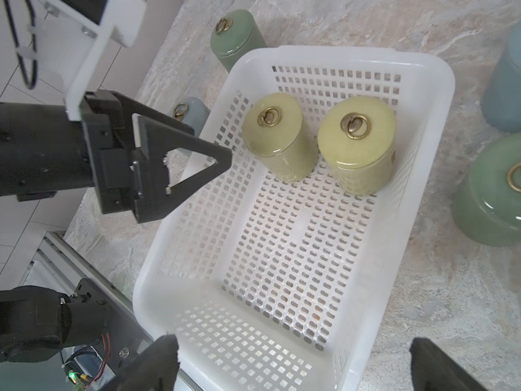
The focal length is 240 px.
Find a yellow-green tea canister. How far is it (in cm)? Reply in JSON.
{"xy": [277, 136], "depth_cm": 28.8}
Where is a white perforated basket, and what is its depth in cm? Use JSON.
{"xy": [268, 274], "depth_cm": 35.5}
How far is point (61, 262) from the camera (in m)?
0.541
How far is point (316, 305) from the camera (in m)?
0.316
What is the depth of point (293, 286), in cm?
33.5
